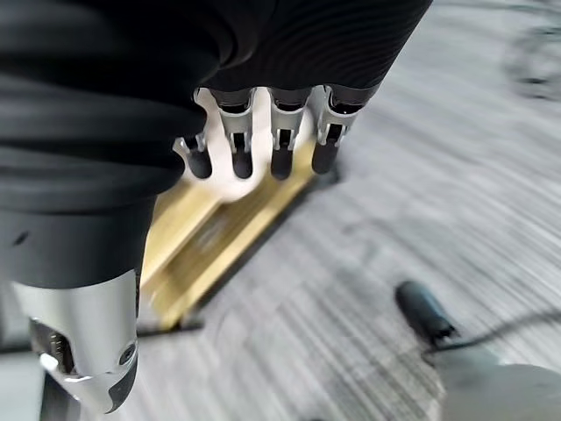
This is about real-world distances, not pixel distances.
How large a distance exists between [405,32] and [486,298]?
0.630 m

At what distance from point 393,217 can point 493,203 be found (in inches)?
7.69

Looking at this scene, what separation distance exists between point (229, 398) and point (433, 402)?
0.438m

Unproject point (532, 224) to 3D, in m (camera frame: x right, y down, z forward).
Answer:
(0.525, 0.002, 0.546)

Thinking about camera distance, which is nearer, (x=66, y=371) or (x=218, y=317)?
(x=66, y=371)

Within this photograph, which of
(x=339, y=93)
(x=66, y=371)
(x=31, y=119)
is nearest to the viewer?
(x=31, y=119)

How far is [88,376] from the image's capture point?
71 millimetres

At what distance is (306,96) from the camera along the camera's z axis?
120mm

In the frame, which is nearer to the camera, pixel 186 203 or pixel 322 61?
pixel 322 61

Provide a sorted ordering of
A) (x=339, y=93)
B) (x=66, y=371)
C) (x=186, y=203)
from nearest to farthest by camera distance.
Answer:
(x=66, y=371) < (x=339, y=93) < (x=186, y=203)

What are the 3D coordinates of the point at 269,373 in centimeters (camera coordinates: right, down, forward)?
(0.5, 34.5, 64.2)

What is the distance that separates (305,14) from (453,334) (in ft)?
2.088

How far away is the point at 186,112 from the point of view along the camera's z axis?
0.199ft

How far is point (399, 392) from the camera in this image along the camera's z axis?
1.756 ft

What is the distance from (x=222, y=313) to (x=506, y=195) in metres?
0.709

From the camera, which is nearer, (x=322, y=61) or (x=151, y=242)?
(x=322, y=61)

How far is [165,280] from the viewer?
0.688 m

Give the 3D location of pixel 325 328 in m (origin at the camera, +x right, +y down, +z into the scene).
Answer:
(0.130, 0.234, 0.620)

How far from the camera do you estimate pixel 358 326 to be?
0.596 m

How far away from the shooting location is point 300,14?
6.4cm

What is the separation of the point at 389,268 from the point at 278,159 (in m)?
0.529

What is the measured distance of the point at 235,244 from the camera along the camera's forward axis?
0.705m

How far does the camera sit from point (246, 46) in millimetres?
64
